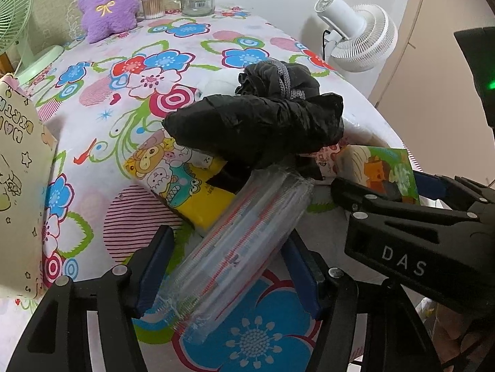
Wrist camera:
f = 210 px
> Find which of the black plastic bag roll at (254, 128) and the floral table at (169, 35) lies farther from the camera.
floral table
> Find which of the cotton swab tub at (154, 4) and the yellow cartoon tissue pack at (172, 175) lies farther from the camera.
cotton swab tub
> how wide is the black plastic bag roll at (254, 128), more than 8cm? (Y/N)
N
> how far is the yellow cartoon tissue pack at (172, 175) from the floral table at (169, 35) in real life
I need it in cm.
31.5
